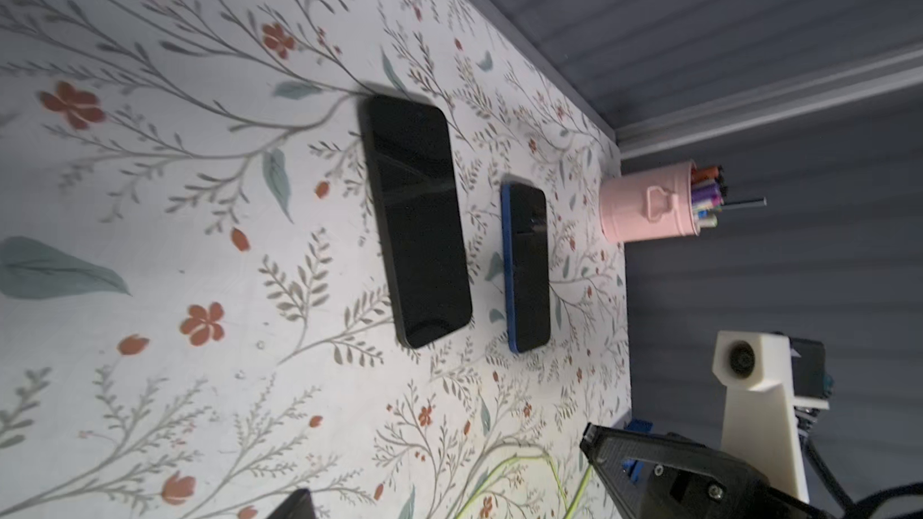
measured fingertip distance to the black phone located at 404,128:
21.3cm
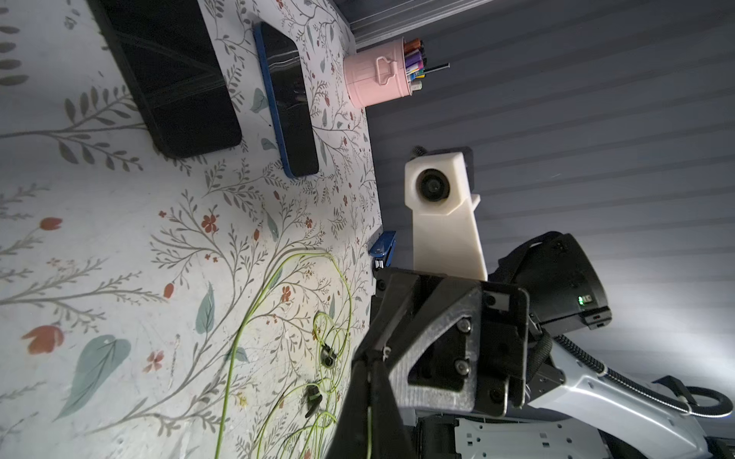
measured fingertip distance to the black phone located at 157,37:
22.3cm
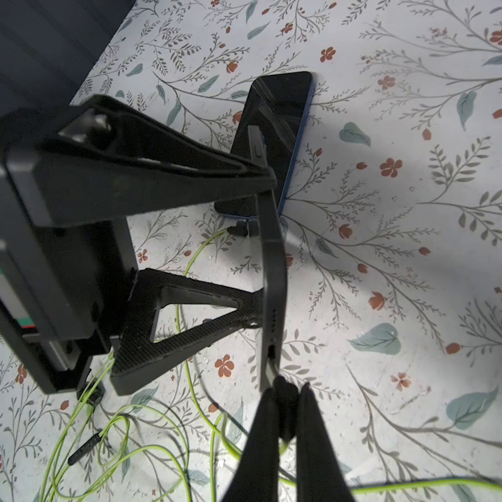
measured fingertip distance to the black phone:
26.1cm
